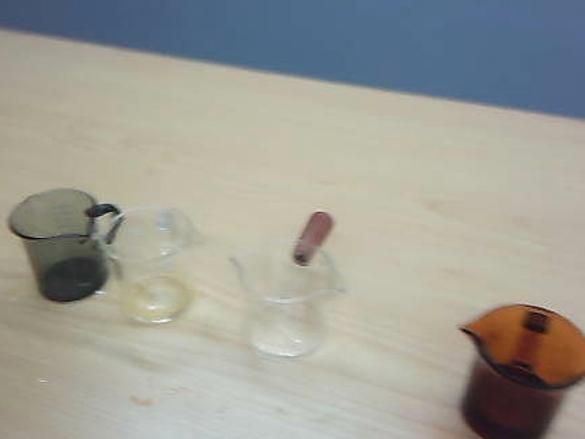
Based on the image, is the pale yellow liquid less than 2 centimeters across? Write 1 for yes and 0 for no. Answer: 0
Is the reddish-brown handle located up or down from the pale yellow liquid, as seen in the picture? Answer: up
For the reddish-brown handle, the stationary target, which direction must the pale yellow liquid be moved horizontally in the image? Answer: right
